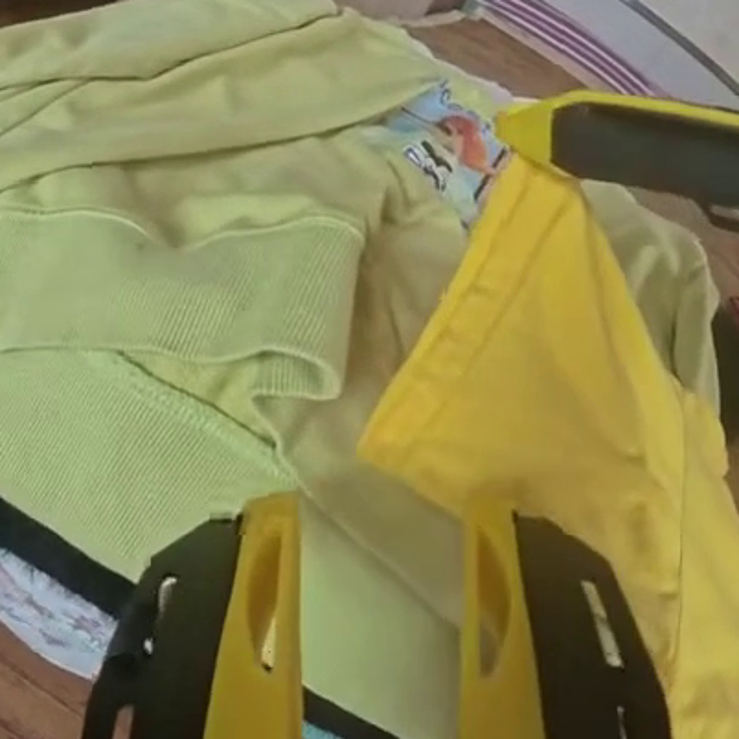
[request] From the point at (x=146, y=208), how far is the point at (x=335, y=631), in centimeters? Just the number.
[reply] 24.7
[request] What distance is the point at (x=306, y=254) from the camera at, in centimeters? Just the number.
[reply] 23.7
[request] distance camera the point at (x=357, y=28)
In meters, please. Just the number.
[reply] 0.594
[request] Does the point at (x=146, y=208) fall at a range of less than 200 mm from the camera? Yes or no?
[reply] No
